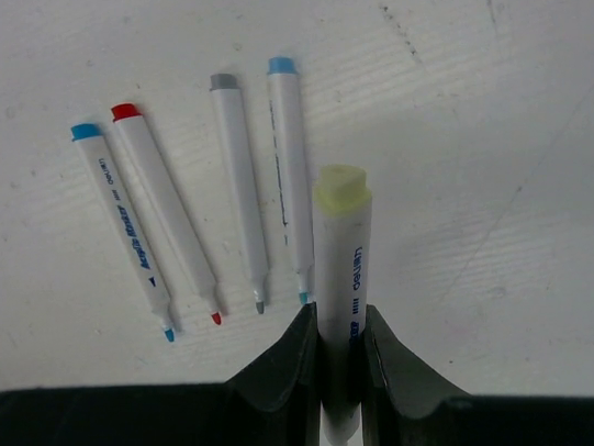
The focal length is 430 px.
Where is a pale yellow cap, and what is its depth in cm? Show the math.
Position in the image: (342, 192)
Edges: (313, 195), (365, 182)
Size in pixels = √((365 - 313)² + (195 - 182)²) = 54 px
Real size ≈ 1.2 cm
Distance = focal length × real size / size in pixels = 430 × 1.2 / 54 = 9.6 cm
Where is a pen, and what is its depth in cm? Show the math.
Position in the image: (92, 148)
Edges: (82, 125), (174, 335)
Size in pixels = √((174 - 82)² + (335 - 125)²) = 229 px
Real size ≈ 10.9 cm
Distance = focal length × real size / size in pixels = 430 × 10.9 / 229 = 20.5 cm
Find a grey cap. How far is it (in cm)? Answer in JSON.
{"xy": [222, 81], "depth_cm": 18.5}
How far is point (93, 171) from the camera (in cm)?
19.5
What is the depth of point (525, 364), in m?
0.218
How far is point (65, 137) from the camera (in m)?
0.204
